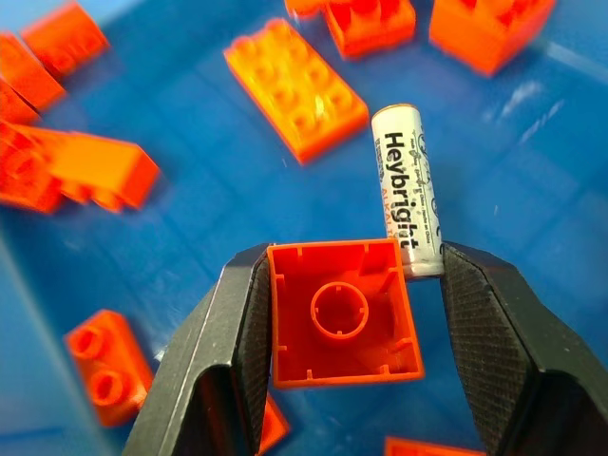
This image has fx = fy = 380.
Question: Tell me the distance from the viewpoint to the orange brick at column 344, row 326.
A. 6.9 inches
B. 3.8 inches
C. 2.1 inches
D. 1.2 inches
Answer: B

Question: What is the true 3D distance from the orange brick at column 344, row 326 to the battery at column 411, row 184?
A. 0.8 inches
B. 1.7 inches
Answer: B

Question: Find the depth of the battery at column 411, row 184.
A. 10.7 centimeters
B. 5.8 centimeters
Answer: A

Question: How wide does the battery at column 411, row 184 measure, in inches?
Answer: 0.6 inches

